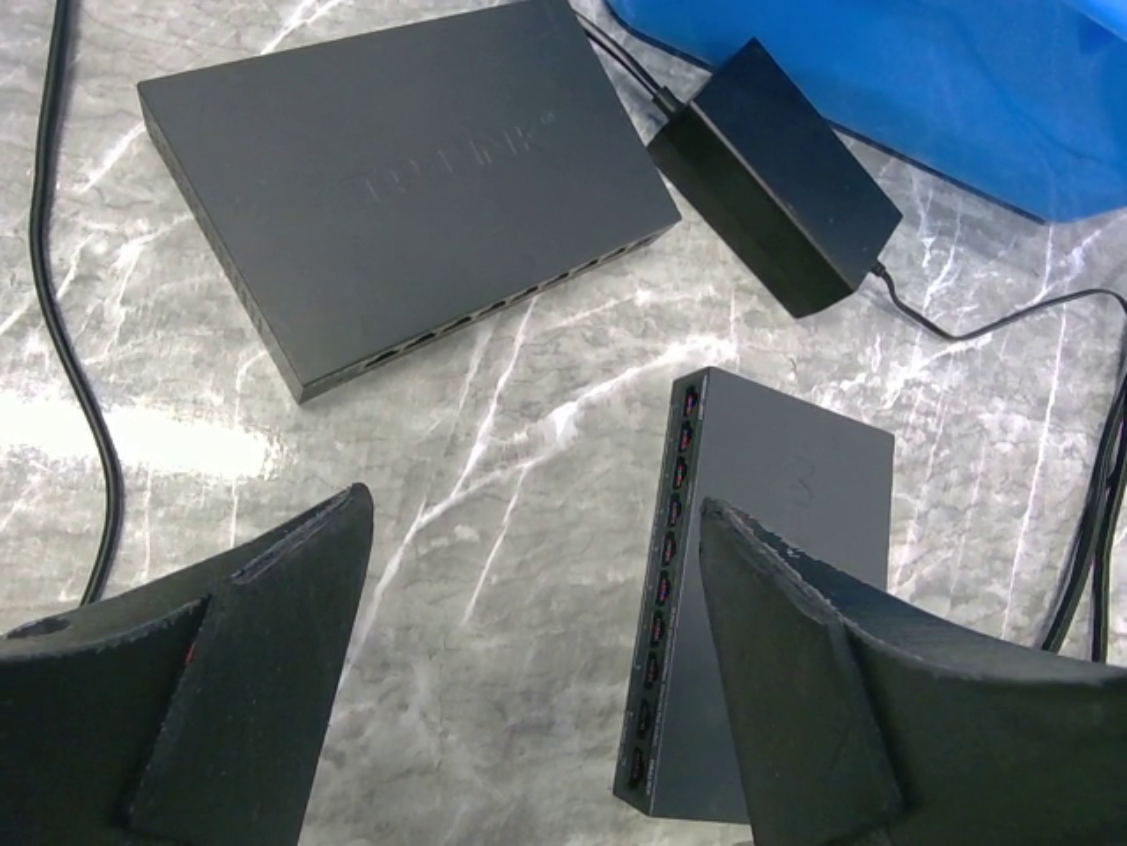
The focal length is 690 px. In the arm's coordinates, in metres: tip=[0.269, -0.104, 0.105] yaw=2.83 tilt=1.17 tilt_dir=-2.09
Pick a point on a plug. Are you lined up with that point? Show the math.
Plug: pixel (749, 150)
Going straight down, the gripper lands at: (423, 539)
Gap right in the image ≈ 0.111 m
Gap up in the image ≈ 0.157 m
Image right, in the arm's axes = (cos(yaw), sin(yaw)) = (cos(2.83), sin(2.83)) = (-0.952, 0.307)
Image up, in the arm's axes = (-sin(yaw), cos(yaw)) = (-0.307, -0.952)
Move = gap right * image right + gap up * image up = 0.111 * (-0.952, 0.307) + 0.157 * (-0.307, -0.952) = (-0.154, -0.115) m
Target = tip + move = (0.269, -0.104) + (-0.154, -0.115) = (0.115, -0.219) m
Distance to move = sqrt((-0.154)^2 + (-0.115)^2) = 0.192 m
Lined up (within 0.02 m)? 0.192 >= 0.02, so no
